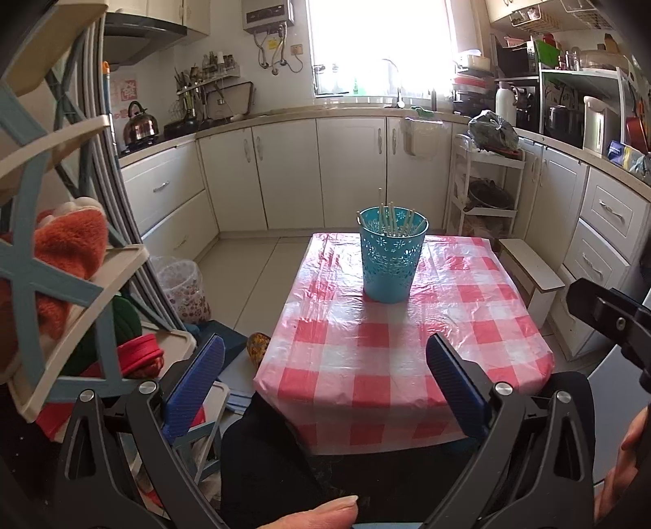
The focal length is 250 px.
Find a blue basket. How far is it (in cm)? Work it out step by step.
Pixel: (389, 259)
Opposite edges: (362, 252), (418, 260)
Size in the image = √((418 - 362)² + (260 - 252)²) = 57 px
True size ≈ 10.5 cm
Depth = focal length · true size / size in the image = 250 · 10.5 / 57 = 46.1 cm
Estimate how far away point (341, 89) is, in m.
1.526
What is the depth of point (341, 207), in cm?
146.6
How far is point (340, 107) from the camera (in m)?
1.477
